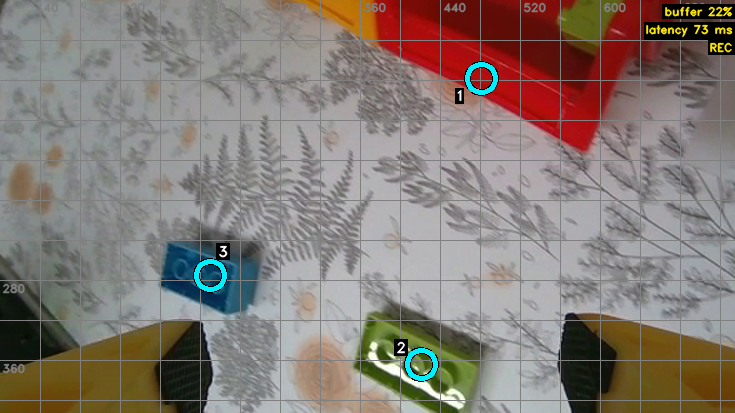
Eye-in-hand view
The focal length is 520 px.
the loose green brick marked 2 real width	34 mm
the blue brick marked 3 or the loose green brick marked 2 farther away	the blue brick
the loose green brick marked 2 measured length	66 mm
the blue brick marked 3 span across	35 mm
